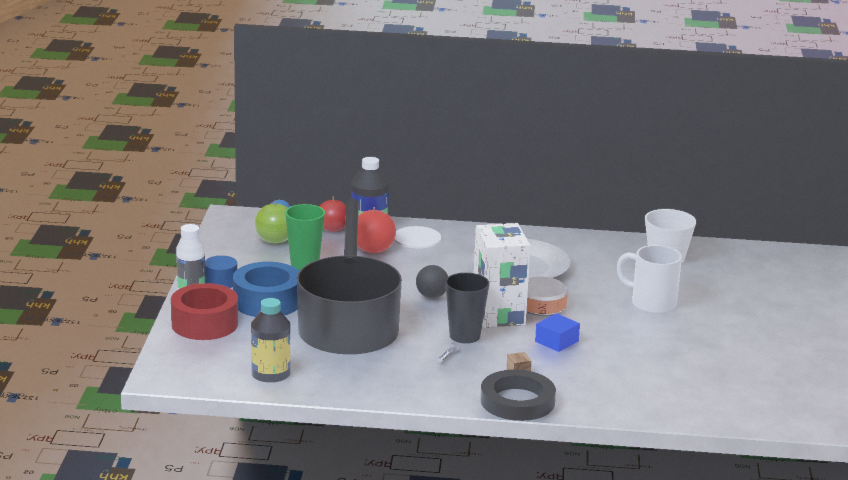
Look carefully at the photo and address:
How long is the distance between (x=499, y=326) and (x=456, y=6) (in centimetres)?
373.4

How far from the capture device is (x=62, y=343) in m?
4.288

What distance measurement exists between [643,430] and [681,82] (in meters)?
1.048

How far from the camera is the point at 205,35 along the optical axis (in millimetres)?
6278

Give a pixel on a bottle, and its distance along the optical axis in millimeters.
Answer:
[190, 257], 3069 millimeters

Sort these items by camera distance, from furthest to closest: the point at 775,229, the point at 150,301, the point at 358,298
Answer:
the point at 150,301 → the point at 775,229 → the point at 358,298

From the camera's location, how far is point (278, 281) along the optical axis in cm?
312.5

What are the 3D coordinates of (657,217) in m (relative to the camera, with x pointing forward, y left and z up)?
(3.315, -0.420, 0.040)

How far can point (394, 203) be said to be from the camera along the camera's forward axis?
12.386ft

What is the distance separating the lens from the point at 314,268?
119.54 inches

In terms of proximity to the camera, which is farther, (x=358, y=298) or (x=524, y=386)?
(x=358, y=298)

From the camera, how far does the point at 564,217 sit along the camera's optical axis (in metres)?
3.755

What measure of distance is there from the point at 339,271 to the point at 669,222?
0.642 meters

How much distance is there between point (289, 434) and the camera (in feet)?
12.979

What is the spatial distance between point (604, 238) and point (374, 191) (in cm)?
43.4

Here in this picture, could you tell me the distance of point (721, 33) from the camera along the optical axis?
6.473 meters

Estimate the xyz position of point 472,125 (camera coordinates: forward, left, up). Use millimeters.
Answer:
(3688, -97, 229)

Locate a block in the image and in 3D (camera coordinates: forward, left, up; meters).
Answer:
[557,332], at (2.968, -0.215, -0.149)

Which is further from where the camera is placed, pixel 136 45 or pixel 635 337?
pixel 136 45
